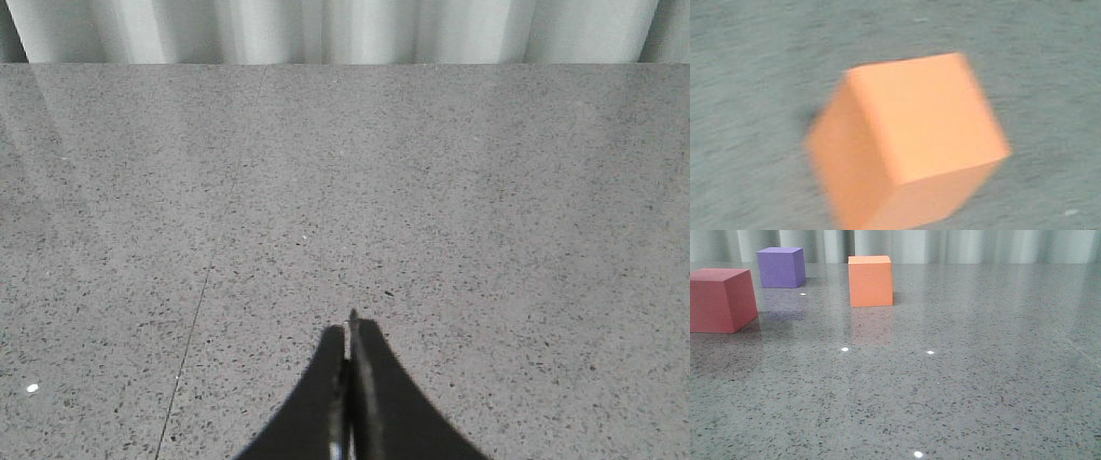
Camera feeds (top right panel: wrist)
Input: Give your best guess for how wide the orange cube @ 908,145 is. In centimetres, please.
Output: 8.7 cm
